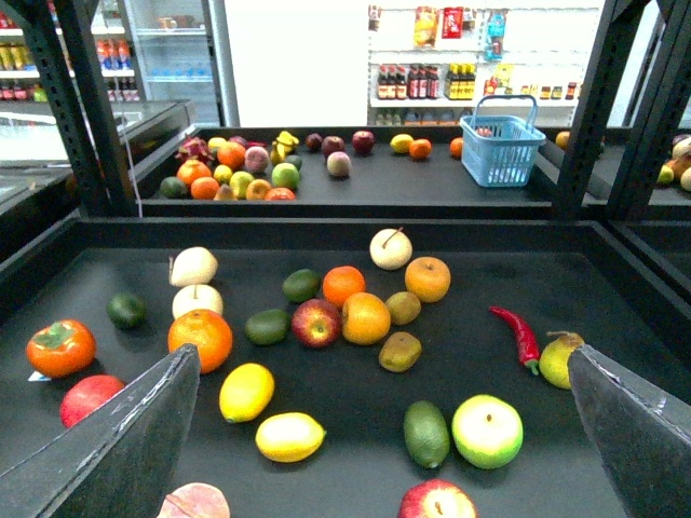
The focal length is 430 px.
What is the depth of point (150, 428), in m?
0.079
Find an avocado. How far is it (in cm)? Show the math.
Pixel: (425, 432)
Edge pixels: (423, 400), (430, 469)
Size in the image = √((430 − 423)² + (469 − 400)²) = 69 px
Real size ≈ 8.3 cm
Depth = focal length × real size / size in the image = 430 × 8.3 / 69 = 51.7 cm
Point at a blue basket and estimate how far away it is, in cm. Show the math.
Pixel: (503, 145)
Edge pixels: (463, 141), (543, 141)
Size in the image = 543 − 463 = 80 px
Real size ≈ 24.7 cm
Depth = focal length × real size / size in the image = 430 × 24.7 / 80 = 132.8 cm
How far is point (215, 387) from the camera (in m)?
0.645
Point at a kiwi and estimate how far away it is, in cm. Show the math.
Pixel: (400, 352)
Edge pixels: (388, 370), (412, 334)
Size in the image = √((412 − 388)² + (370 − 334)²) = 43 px
Real size ≈ 6.9 cm
Depth = focal length × real size / size in the image = 430 × 6.9 / 43 = 69.0 cm
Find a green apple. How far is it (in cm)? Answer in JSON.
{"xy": [487, 430], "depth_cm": 51.7}
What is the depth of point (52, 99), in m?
0.849
